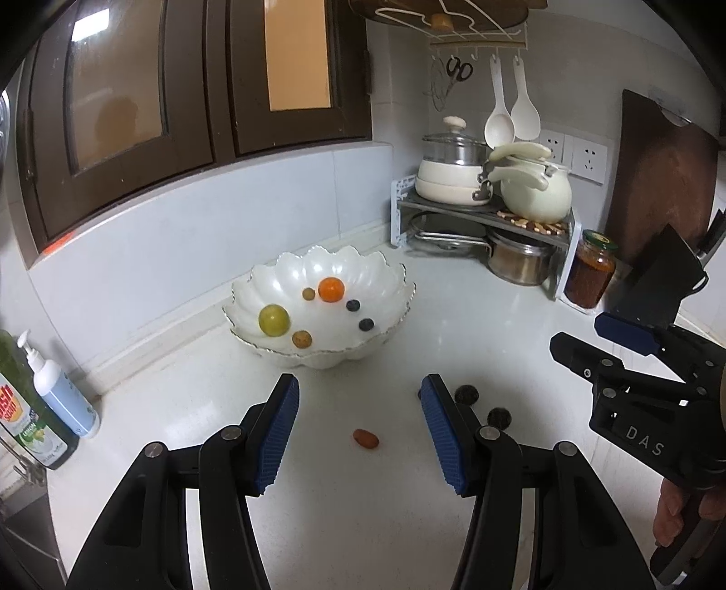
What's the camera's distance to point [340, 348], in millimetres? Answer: 383 mm.
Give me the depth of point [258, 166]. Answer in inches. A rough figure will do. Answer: 16 in.
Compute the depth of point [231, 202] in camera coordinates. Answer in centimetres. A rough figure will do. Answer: 39 cm.
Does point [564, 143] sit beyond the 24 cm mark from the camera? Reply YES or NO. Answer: YES.
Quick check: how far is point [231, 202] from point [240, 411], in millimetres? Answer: 317 mm.
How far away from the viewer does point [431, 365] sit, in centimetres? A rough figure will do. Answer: 36 cm.
